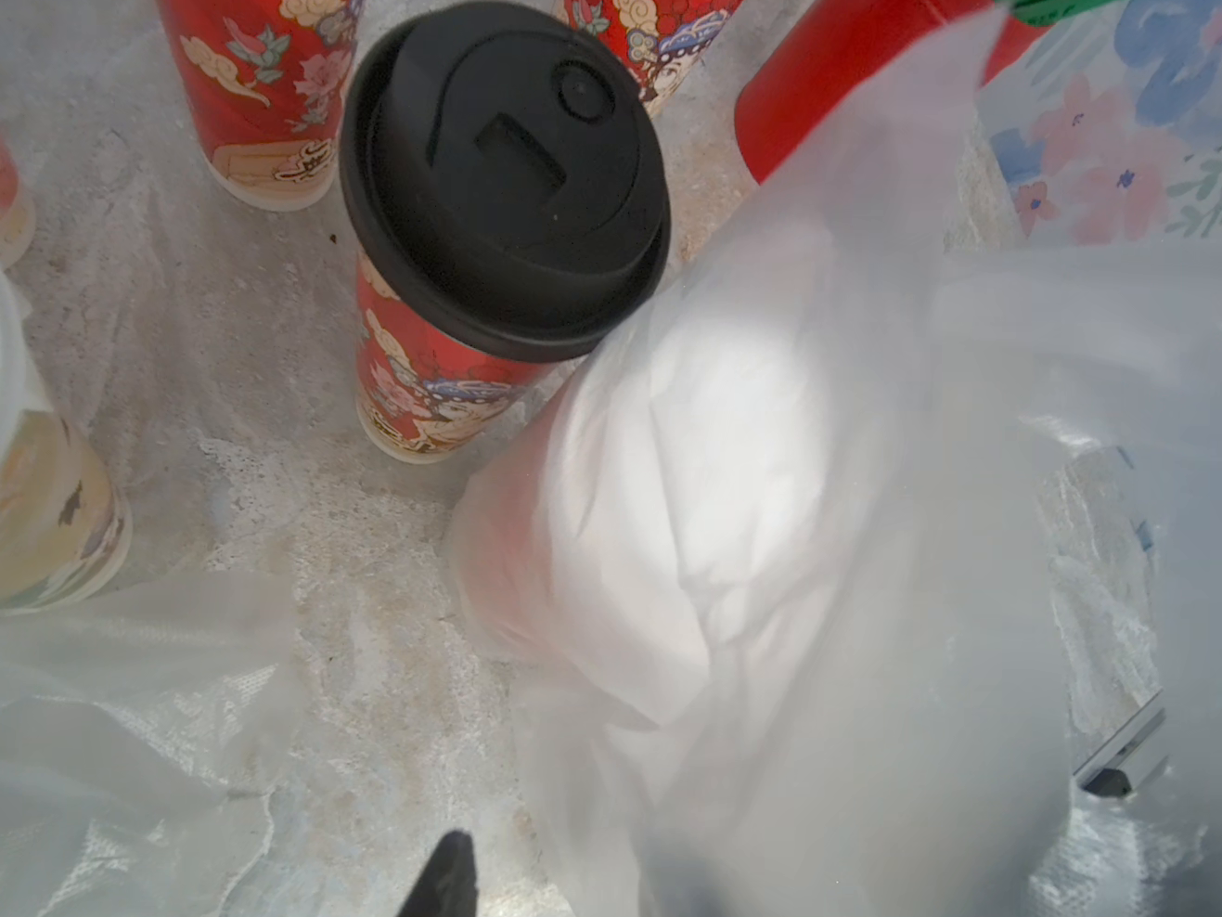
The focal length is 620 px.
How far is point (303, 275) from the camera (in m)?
0.300
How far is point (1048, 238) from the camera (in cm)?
59.3
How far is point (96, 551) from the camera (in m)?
0.212
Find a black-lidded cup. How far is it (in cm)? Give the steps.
Position in the image: (503, 181)
Opposite edges: (360, 238), (669, 215)
Size in the image = √((669 − 360)² + (238 − 215)²) = 310 px
Physical size ≈ 7.7 cm
Distance from the camera = focal length × physical size ÷ size in the image = 620 × 7.7 ÷ 310 = 15.4 cm
